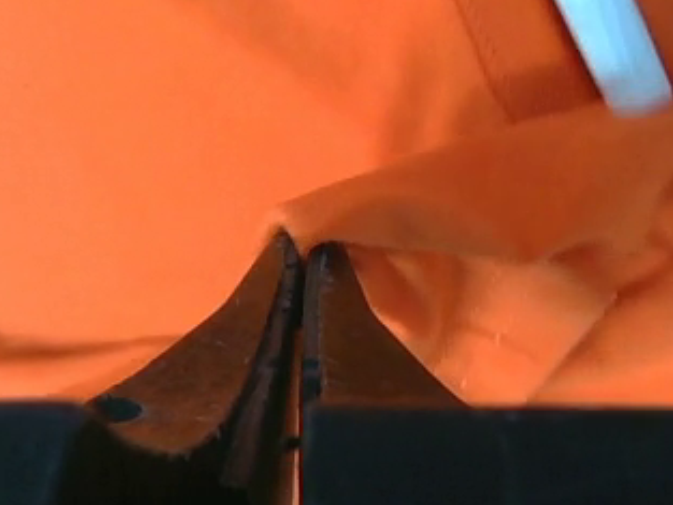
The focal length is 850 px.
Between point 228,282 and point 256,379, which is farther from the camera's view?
point 228,282

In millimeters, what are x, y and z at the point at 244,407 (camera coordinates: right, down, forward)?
(-8, 14, 80)

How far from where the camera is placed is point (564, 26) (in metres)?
0.16

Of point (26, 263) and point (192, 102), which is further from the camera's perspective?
point (26, 263)

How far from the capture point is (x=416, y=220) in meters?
0.15

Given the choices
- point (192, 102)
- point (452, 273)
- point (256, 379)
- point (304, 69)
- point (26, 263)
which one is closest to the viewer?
point (256, 379)

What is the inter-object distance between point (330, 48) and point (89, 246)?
119 millimetres

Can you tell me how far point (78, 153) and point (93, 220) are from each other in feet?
0.07

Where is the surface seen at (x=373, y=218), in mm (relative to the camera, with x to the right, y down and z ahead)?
(6, -6, 144)

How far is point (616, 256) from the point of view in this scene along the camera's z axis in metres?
0.16

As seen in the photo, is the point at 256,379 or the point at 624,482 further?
the point at 256,379

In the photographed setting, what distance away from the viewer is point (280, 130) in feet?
0.69

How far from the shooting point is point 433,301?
0.17 meters

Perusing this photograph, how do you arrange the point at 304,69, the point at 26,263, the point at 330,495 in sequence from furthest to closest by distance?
the point at 26,263 → the point at 304,69 → the point at 330,495

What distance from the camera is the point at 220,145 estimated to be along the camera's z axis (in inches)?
8.76

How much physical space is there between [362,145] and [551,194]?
59 mm

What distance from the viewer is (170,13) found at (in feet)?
0.68

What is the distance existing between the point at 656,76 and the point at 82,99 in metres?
0.16

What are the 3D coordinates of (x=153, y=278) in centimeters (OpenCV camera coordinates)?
(-5.6, 0.7, 26.2)

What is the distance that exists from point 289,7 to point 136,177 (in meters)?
0.08

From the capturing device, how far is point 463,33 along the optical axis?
0.17 metres

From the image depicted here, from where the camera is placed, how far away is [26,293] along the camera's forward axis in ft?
0.98

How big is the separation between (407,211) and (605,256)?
4.2 centimetres
